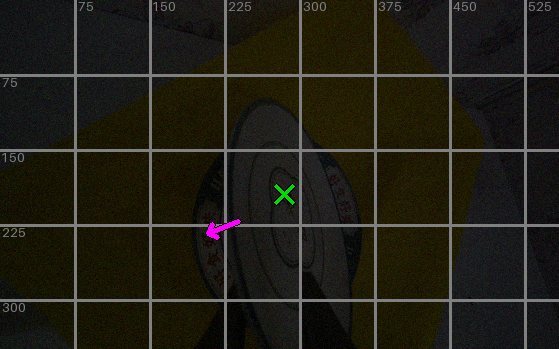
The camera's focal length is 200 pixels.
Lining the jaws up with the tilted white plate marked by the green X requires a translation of 8 millimetres to the right and 11 millimetres up.
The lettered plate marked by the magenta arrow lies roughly 91 millimetres from the fingertips.
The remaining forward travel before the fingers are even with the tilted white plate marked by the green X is 58 millimetres.
